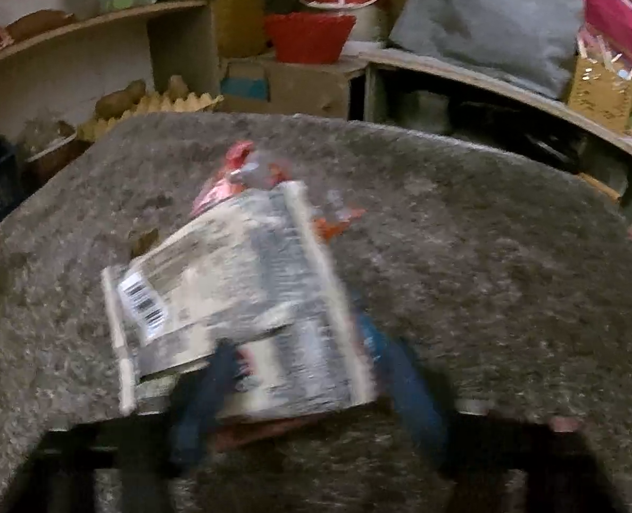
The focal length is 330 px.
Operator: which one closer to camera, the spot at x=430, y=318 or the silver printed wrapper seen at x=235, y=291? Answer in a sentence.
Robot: The nearer one is the silver printed wrapper seen at x=235, y=291.
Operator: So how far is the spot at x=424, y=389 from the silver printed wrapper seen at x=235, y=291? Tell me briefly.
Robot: Estimated: 0.072 m.
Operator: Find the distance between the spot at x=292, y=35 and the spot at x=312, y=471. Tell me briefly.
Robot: approx 0.785 m
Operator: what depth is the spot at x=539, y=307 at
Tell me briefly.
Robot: 0.182 m from the camera.
